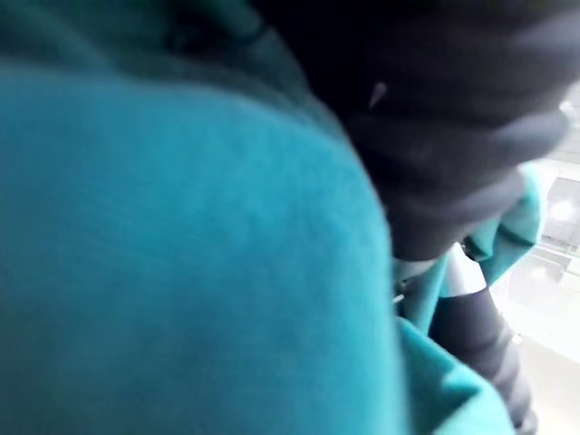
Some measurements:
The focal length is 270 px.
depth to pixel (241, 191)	6 centimetres.
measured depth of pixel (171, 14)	6 centimetres.
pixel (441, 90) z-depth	7 centimetres.
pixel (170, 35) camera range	6 centimetres.
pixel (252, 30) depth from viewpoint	7 centimetres.
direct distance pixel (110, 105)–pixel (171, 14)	3 centimetres.
